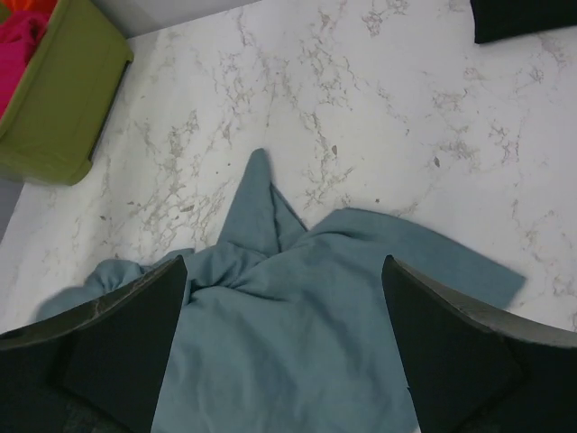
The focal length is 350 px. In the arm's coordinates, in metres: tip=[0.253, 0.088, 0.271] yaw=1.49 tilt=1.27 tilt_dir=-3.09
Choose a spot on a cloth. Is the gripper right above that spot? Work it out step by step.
Cloth: at (285, 347)
Spot straight below the gripper: (385, 320)
Offset right in the image ≈ -0.116 m
Offset up in the image ≈ -0.025 m
Image right, in the arm's axes = (cos(yaw), sin(yaw)) = (cos(1.49), sin(1.49)) = (0.081, 0.997)
Image up, in the arm's axes = (-sin(yaw), cos(yaw)) = (-0.997, 0.081)
Move = offset right * image right + offset up * image up = -0.116 * (0.081, 0.997) + (-0.025) * (-0.997, 0.081) = (0.016, -0.118) m
Goal = tip + move = (0.253, 0.088) + (0.016, -0.118) = (0.269, -0.030) m
Distance to move = sqrt(0.016^2 + (-0.118)^2) = 0.119 m
Lined up (within 0.02 m)? 0.119 >= 0.02, so no
